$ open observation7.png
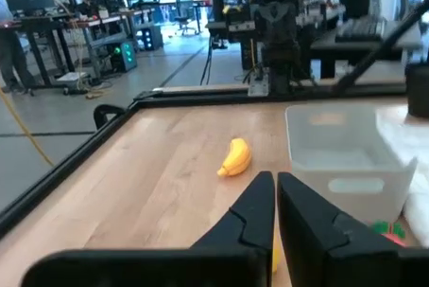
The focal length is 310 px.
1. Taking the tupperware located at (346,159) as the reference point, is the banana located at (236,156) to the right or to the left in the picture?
left
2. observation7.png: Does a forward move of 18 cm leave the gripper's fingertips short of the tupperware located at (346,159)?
yes
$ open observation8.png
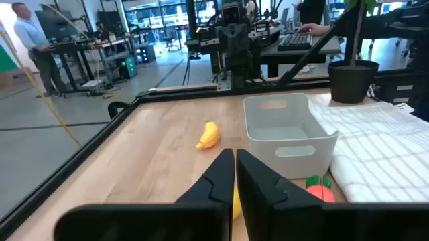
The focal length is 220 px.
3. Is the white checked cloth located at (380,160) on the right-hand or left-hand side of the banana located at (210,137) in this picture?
right
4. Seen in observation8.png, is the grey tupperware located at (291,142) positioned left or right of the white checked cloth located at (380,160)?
left
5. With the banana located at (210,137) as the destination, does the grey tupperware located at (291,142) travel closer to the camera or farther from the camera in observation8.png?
farther
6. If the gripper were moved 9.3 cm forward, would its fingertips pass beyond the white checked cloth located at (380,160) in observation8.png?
no
